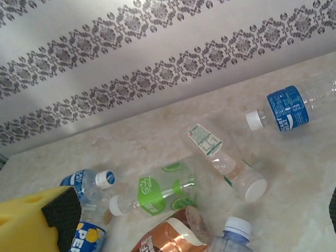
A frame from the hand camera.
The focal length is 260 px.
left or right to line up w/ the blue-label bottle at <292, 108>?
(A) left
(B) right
(B)
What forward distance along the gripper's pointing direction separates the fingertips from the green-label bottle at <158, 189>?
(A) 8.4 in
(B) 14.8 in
(A)
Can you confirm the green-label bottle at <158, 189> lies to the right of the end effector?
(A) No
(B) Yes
(A)
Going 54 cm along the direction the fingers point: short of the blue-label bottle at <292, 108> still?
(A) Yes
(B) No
(B)
